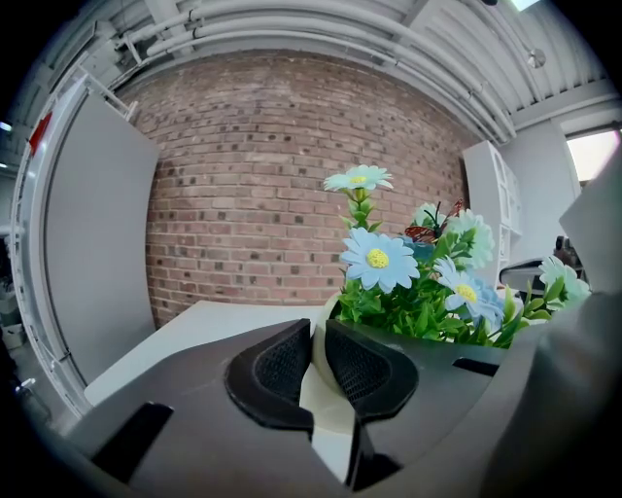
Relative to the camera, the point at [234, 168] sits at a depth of 60.3 centimetres.
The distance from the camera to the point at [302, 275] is 69.0 centimetres.
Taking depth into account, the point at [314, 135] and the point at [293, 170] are 23.3 centimetres apart.
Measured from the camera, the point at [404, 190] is 75.6 centimetres away.
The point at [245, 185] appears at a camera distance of 61.8 centimetres.
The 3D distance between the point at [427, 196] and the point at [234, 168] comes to 112.8 centimetres.
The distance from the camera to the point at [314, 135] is 65.1 centimetres.
